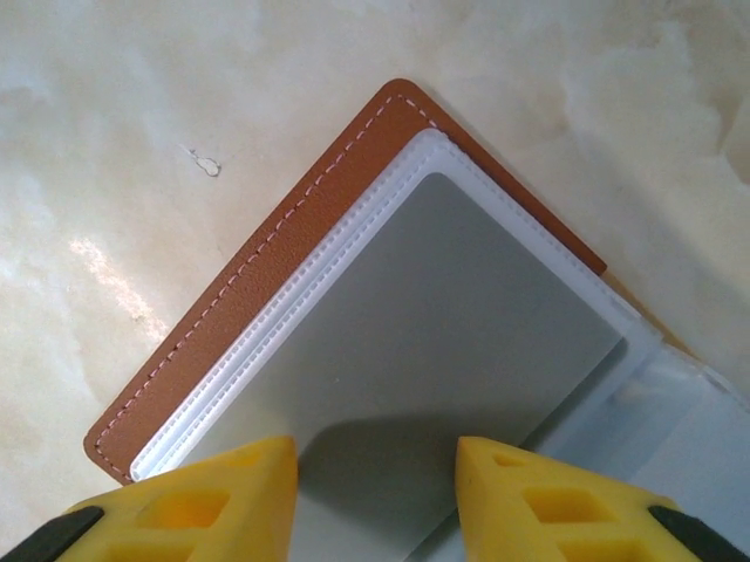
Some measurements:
For the tool to point directly at the wallet at (434, 317), does it move up or down in the camera picture? Tell me briefly.

Up in the wrist-cam view.

right of the claw: the wallet at (434, 317)?

Yes.

How far does the hand have to reach forward to get level with the wallet at (434, 317)? Report lengths in mm. Tell me briefly.

The wallet at (434, 317): 13 mm.

